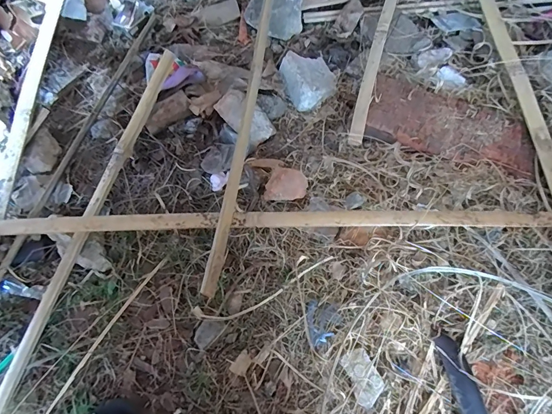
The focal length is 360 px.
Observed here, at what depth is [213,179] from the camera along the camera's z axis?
611 mm

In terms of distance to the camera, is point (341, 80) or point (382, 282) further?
point (341, 80)

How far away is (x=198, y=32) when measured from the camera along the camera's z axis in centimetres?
72.2

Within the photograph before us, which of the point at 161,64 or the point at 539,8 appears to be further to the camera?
the point at 539,8

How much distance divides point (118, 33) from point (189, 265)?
506 mm

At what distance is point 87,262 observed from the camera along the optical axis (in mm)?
561

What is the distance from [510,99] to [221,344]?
2.081 feet

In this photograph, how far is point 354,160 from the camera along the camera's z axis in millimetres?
626

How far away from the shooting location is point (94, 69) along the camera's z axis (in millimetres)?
699

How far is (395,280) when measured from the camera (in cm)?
53.1

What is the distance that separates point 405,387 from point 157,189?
0.490m

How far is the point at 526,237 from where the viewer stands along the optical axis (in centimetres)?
53.6

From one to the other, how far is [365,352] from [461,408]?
0.456 feet

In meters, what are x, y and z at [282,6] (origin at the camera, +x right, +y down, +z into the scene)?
(0.012, -0.387, 0.694)

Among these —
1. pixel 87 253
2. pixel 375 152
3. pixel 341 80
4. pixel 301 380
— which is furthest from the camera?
pixel 341 80

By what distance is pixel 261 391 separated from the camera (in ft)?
1.667

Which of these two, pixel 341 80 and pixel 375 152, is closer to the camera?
pixel 375 152

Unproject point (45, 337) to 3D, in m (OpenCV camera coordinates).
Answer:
(-0.338, 0.190, 0.526)

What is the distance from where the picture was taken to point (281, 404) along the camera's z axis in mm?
497

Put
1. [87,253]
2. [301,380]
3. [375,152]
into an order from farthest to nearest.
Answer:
[375,152], [87,253], [301,380]

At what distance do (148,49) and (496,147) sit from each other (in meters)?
0.654

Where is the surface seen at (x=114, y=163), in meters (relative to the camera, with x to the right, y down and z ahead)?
(-0.263, -0.072, 0.585)

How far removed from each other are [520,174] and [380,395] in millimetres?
395
